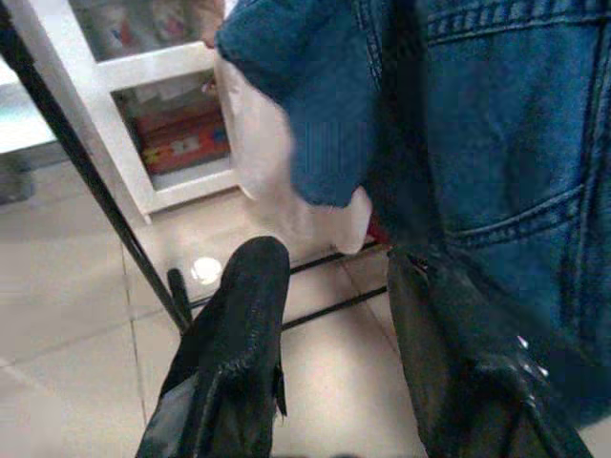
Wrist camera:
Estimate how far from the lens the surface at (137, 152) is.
36 inches

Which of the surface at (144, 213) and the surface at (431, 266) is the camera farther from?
the surface at (144, 213)

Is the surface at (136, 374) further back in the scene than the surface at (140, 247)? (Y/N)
Y

